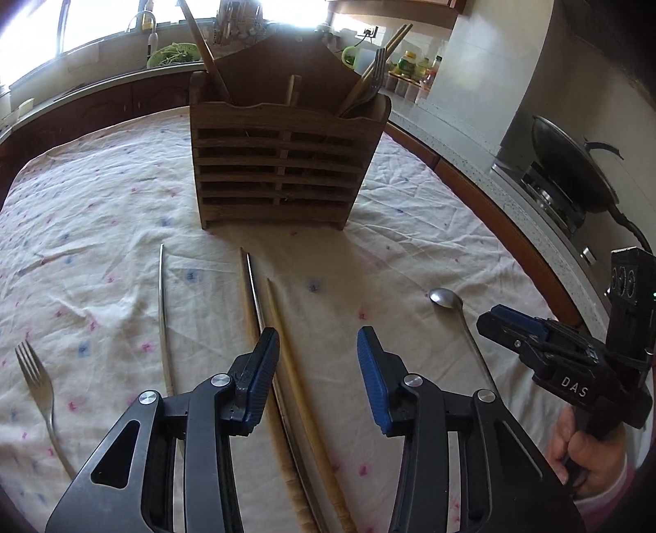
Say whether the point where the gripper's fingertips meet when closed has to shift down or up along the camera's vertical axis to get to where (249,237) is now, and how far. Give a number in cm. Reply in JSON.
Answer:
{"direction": "up", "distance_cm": 6.3}

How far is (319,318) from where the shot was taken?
0.607ft

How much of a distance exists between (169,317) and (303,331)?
9.7cm

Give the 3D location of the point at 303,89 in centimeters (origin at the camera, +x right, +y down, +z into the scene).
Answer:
(-1.1, -16.1, 18.5)

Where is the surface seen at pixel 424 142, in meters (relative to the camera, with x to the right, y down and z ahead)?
(0.244, -0.283, 0.478)

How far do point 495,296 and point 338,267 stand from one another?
20.0 centimetres

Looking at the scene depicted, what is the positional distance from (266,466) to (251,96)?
0.277 m

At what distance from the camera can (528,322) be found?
15.2 cm

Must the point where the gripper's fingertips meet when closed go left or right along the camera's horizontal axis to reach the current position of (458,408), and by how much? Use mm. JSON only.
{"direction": "right", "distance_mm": 47}

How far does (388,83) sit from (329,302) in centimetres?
110.7

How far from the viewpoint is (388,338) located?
186 millimetres

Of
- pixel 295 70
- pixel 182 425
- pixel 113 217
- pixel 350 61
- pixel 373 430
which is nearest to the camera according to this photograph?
pixel 182 425

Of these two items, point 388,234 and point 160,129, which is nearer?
point 388,234

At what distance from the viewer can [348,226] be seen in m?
0.260

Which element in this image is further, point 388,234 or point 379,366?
point 388,234

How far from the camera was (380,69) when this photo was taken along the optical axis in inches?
6.53

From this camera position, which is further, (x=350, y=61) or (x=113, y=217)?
(x=350, y=61)

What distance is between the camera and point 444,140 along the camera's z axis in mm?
469

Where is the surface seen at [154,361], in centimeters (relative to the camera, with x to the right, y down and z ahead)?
(-10.5, 6.0, 13.4)

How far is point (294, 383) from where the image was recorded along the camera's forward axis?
0.149 m

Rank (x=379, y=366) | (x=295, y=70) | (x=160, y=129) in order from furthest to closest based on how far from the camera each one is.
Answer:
(x=160, y=129) → (x=295, y=70) → (x=379, y=366)

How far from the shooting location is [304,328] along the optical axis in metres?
0.177

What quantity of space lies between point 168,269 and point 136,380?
9.3 centimetres

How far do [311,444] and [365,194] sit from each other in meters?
0.280

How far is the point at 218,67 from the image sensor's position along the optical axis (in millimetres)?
153

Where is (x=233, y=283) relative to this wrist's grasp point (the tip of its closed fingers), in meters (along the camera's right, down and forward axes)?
(-0.063, -0.023, 0.056)

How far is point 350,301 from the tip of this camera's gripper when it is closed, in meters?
0.077
